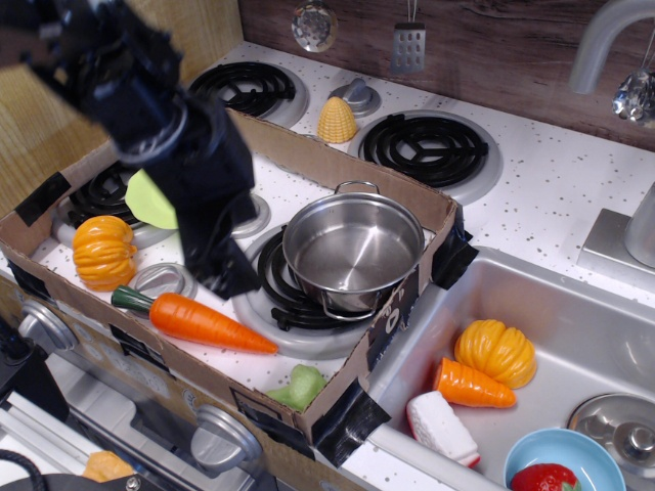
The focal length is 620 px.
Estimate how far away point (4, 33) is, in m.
0.196
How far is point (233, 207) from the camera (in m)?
0.394
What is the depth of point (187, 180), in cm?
31.5
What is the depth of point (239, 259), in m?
0.332
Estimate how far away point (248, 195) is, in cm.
39.1
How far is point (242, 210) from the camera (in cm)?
39.7
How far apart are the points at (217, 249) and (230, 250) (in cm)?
0.7
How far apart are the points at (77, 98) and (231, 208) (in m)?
0.131
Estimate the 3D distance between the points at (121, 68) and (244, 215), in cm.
14.2
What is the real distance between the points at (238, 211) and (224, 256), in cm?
7.8
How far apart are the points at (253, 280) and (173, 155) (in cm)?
8.7
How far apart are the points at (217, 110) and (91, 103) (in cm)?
5.7
